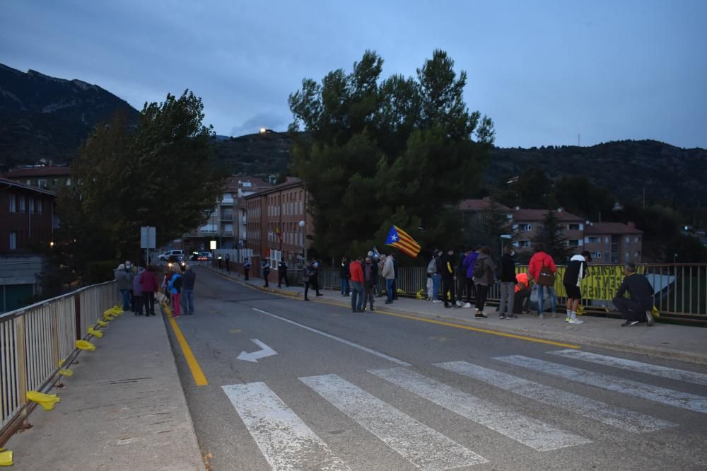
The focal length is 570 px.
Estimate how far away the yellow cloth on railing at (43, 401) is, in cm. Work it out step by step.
Edges: (26, 395), (59, 400)
Real size ≈ 36.4 cm
Size in the image = √((59 − 26)² + (400 − 395)²) = 33 px
Distance from the camera = focal length × real size / size in the image = 570 × 36.4 / 33 = 628.7 cm
